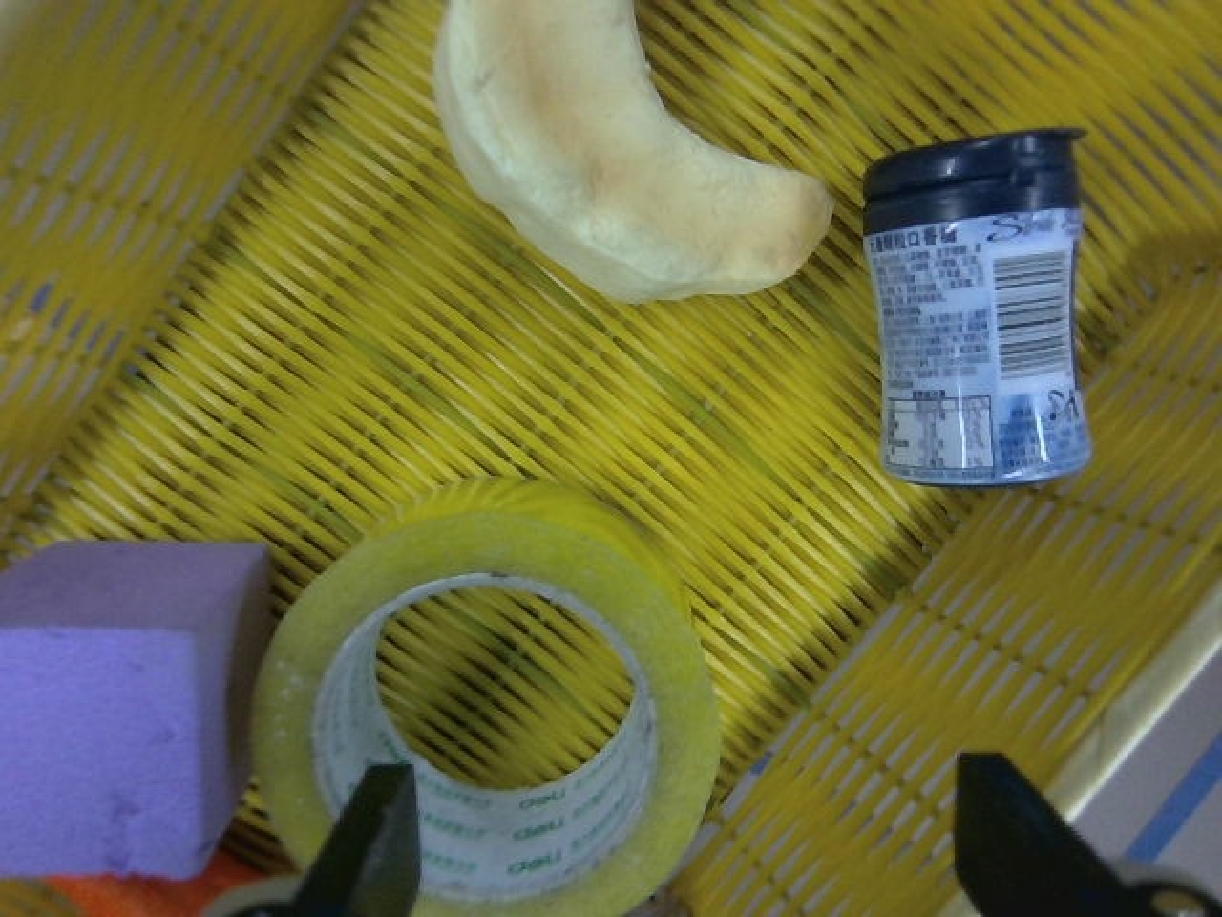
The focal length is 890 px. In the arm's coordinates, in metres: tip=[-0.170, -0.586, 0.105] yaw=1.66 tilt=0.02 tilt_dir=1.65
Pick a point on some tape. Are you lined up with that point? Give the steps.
Tape: at (587, 841)
Where the gripper would land: (662, 680)
Error right in the picture ~ -0.019 m
Error up in the picture ~ -0.047 m
Picture right, in the arm's axes = (cos(yaw), sin(yaw)) = (cos(1.66), sin(1.66)) = (-0.089, 0.996)
Picture up, in the arm's axes = (-sin(yaw), cos(yaw)) = (-0.996, -0.089)
Move = error right * picture right + error up * picture up = -0.019 * (-0.089, 0.996) + (-0.047) * (-0.996, -0.089) = (0.049, -0.015) m
Target = tip + move = (-0.170, -0.586) + (0.049, -0.015) = (-0.121, -0.601) m
Length of the move = sqrt(0.049**2 + (-0.015)**2) = 0.051 m
Lined up (within 0.02 m)? 0.051 >= 0.02, so no
